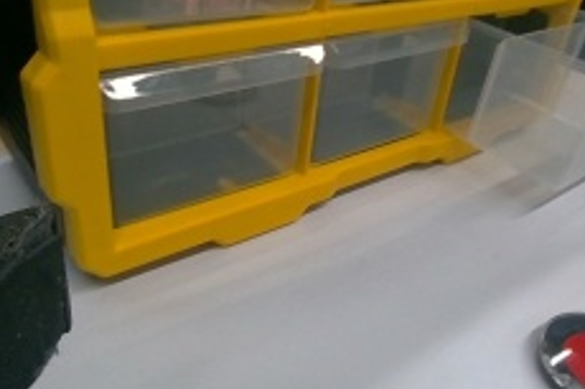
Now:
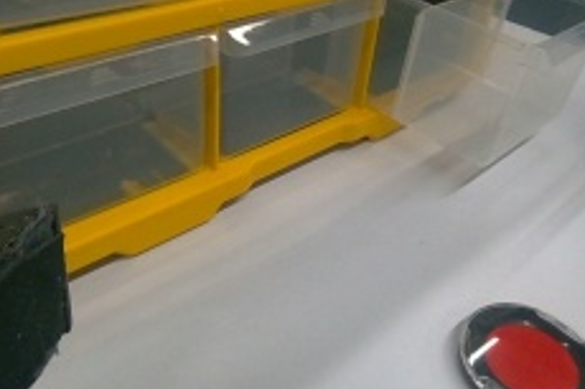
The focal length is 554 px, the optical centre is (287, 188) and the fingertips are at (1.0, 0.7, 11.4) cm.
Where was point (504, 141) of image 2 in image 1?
[576, 170]
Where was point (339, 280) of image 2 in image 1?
[418, 282]
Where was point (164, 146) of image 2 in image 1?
[256, 151]
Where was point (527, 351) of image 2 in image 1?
out of view
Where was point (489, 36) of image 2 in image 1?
[567, 66]
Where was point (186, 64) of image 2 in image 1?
[294, 71]
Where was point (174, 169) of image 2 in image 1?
[266, 171]
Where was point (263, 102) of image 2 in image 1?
[345, 121]
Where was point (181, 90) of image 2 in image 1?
[273, 105]
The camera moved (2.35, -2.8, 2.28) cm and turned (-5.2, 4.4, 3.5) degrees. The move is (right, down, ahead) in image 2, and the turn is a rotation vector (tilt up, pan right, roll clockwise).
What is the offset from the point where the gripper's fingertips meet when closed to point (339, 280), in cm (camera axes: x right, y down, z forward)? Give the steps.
Same point in image 1: (418, 282)
Lens distortion: small
Corrected for the turn = (418, 282) rotated by (5.2, -4.4, -3.5) degrees = (376, 223)
Disparity in y = 223 − 280 = -57 px
Pixels from centre = 223 − 188 = 35 px
Depth = (focal length × move down − pixels from centre × move ahead) ÷ disparity = (554 × (-2.8) − 35 × 2.28) ÷ (-57) = (-1551.2 − 79.8) ÷ (-57) = -1631 ÷ (-57) = 28.6 cm
Right of the camera = (x − centre x) × depth ÷ focal length = (339 − 287) × 28.6 ÷ 554 = 2.7 cm
Down from the camera = (y − centre y) × depth ÷ focal length = (280 − 188) × 28.6 ÷ 554 = 4.7 cm
From the fingertips = (right, down, depth) − fingertips = (2.7, 4.7, 28.6) − (1.0, 0.7, 11.4) = (1.7, 4.0, 17.2) cm
Would the fingertips close on that exact spot? no
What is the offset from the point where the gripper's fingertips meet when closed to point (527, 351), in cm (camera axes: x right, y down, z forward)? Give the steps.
Same point in image 1: out of view, so can't triangulate
Depth by eye ≈ 24.8 cm
Right of the camera = (x − centre x) × depth ÷ focal length = (527 − 287) × 24.8 ÷ 554 = 10.7 cm
Down from the camera = (y − centre y) × depth ÷ focal length = (351 − 188) × 24.8 ÷ 554 = 7.3 cm
From the fingertips = (right, down, depth) − fingertips = (10.7, 7.3, 24.8) − (1.0, 0.7, 11.4) = (9.7, 6.6, 13.4) cm
Would the fingertips close on that exact spot? no
